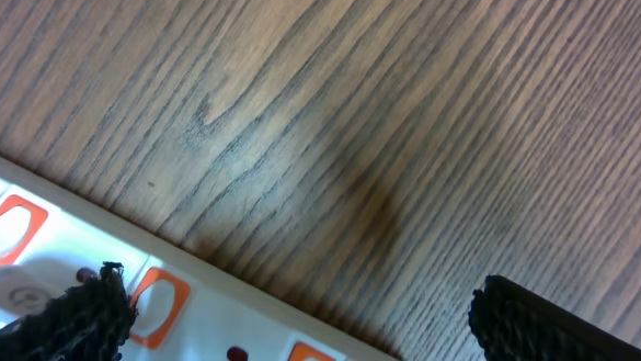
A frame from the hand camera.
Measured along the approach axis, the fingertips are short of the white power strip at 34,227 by 2.3 centimeters.
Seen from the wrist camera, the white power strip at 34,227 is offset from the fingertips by 9.0 centimeters to the left.
